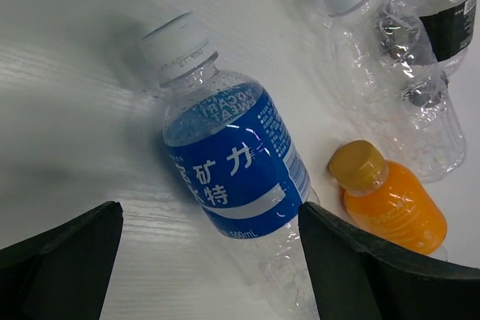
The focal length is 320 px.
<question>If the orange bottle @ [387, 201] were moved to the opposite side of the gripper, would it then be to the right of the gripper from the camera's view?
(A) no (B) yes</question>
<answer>(A)</answer>
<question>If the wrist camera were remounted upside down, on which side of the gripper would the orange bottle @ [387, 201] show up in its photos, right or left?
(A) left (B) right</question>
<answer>(A)</answer>
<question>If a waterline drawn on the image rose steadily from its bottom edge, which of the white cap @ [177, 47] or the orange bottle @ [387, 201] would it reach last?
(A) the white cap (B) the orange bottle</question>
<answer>(A)</answer>
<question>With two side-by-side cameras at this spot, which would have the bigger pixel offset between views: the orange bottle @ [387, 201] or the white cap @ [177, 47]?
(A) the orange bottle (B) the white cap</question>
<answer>(B)</answer>
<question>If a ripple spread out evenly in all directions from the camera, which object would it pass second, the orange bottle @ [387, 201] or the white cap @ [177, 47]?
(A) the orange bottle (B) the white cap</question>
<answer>(A)</answer>
